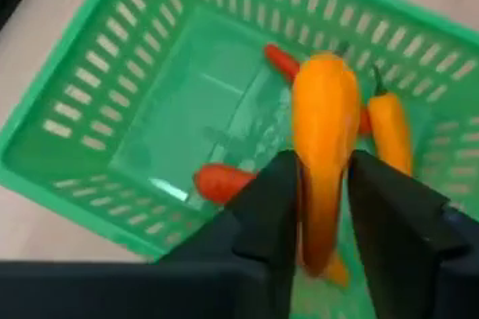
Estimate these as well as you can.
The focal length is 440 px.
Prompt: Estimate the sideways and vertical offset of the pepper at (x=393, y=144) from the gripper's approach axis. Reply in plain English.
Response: The gripper should go 3.5 centimeters right and 2.2 centimeters down.

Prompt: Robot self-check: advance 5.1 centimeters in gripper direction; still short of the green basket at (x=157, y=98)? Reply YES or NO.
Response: YES

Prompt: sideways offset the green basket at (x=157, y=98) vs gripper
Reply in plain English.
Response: Just about 6.6 centimeters left.

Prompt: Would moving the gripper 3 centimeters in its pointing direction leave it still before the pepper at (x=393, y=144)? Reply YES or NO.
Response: YES

